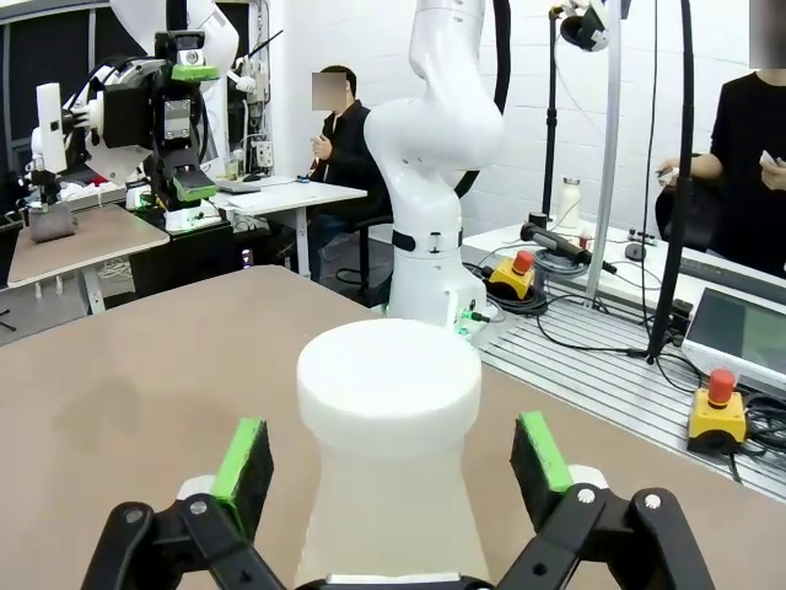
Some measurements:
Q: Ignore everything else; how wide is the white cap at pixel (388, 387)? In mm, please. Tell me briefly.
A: The white cap at pixel (388, 387) measures 48 millimeters across.
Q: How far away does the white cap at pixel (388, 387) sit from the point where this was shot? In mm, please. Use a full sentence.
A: From where the picture was taken, the white cap at pixel (388, 387) is about 112 millimeters away.
